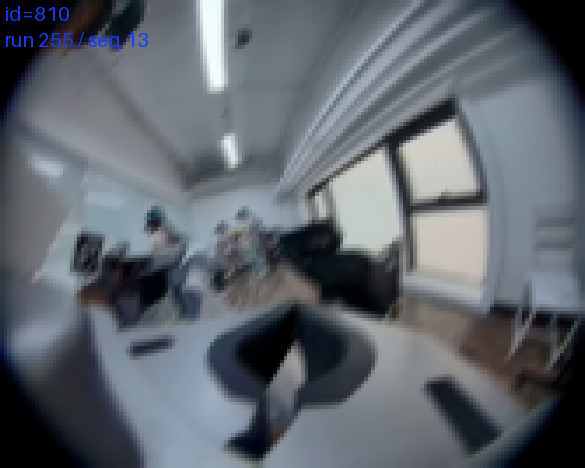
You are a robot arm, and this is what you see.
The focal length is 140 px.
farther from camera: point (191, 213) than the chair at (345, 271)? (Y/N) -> Y.
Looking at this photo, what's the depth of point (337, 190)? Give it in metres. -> In this image, the depth of point (337, 190) is roughly 2.61 meters.
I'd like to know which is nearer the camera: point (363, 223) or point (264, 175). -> Between point (264, 175) and point (363, 223), the nearer to the camera turns out to be point (363, 223).
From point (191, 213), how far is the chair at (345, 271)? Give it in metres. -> The 3D distance between point (191, 213) and the chair at (345, 271) comes to 4.77 meters.
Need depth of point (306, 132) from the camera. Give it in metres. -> The z-distance from the camera to point (306, 132) is 2.21 meters.
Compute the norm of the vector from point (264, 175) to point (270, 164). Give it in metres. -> From point (264, 175) to point (270, 164) it is 0.49 meters.
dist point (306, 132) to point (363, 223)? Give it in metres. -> Taking depth into account, point (306, 132) and point (363, 223) are 1.95 meters apart.
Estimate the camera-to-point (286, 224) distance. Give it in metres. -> Point (286, 224) has a depth from the camera of 4.44 meters.
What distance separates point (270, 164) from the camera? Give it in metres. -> The camera sees point (270, 164) at a depth of 4.12 meters.
